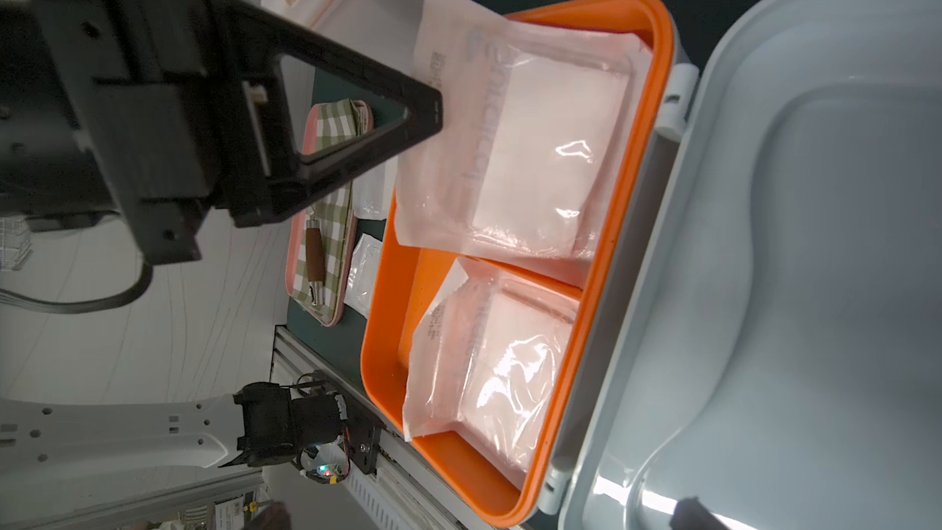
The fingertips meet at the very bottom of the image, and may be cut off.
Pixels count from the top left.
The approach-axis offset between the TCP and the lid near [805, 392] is 4.5 centimeters.
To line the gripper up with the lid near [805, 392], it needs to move 11.4 centimeters right.
